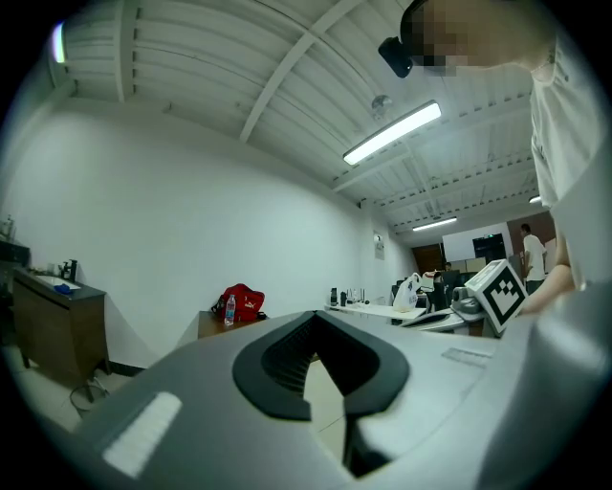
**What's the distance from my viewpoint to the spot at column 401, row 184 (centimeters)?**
238.7 centimeters

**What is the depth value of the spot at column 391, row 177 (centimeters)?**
225.5 centimeters

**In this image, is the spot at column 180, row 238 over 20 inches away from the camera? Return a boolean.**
True

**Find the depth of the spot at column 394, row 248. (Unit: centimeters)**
396.7 centimeters

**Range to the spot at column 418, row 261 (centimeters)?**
500.0 centimeters

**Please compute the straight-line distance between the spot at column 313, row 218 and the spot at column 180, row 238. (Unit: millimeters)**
1592 millimeters

